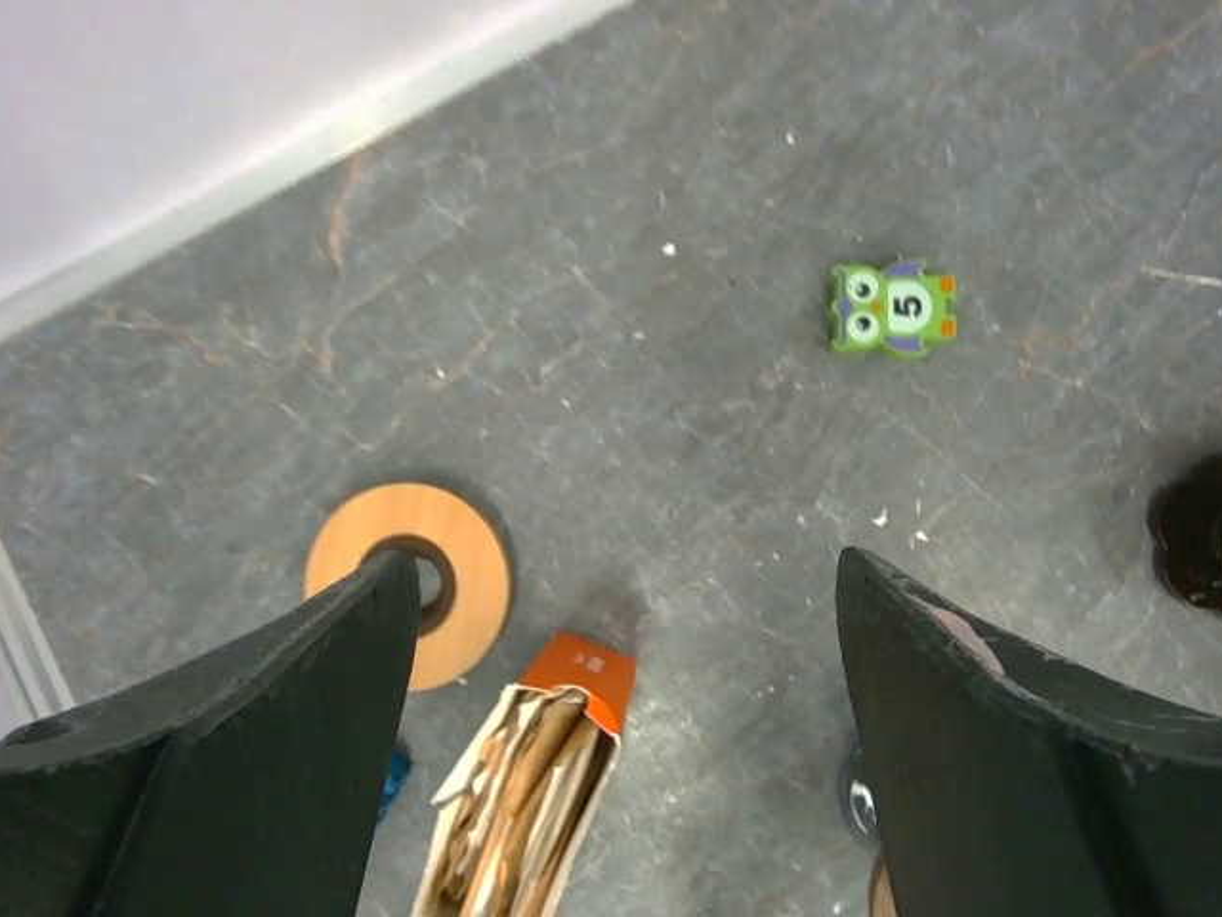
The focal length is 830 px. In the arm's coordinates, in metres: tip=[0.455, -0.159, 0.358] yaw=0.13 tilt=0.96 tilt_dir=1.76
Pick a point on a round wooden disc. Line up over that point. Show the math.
Round wooden disc: pixel (415, 516)
Spot straight below the gripper: (677, 535)
Gap right in the picture ≈ -0.150 m
Gap up in the picture ≈ 0.012 m
Picture right, in the arm's axes = (cos(yaw), sin(yaw)) = (cos(0.13), sin(0.13)) = (0.992, 0.130)
Picture up, in the arm's axes = (-sin(yaw), cos(yaw)) = (-0.130, 0.992)
Move = gap right × picture right + gap up × picture up = -0.150 × (0.992, 0.130) + 0.012 × (-0.130, 0.992) = (-0.150, -0.008) m
Goal = tip + move = (0.455, -0.159) + (-0.150, -0.008) = (0.305, -0.167) m
Distance to move = √((-0.150)² + (-0.008)²) = 0.150 m
Lined up already (within 0.02 m)? 0.150 ≥ 0.02, so no
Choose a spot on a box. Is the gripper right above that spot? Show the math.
Box: pixel (516, 797)
Spot straight below the gripper: (677, 535)
Gap right in the picture ≈ -0.071 m
Gap up in the picture ≈ -0.117 m
Picture right, in the arm's axes = (cos(yaw), sin(yaw)) = (cos(0.13), sin(0.13)) = (0.992, 0.130)
Picture up, in the arm's axes = (-sin(yaw), cos(yaw)) = (-0.130, 0.992)
Move = gap right × picture right + gap up × picture up = -0.071 × (0.992, 0.130) + (-0.117) × (-0.130, 0.992) = (-0.055, -0.125) m
Goal = tip + move = (0.455, -0.159) + (-0.055, -0.125) = (0.400, -0.284) m
Distance to move = √((-0.055)² + (-0.125)²) = 0.137 m
Lined up (within 0.02 m)? 0.137 ≥ 0.02, so no
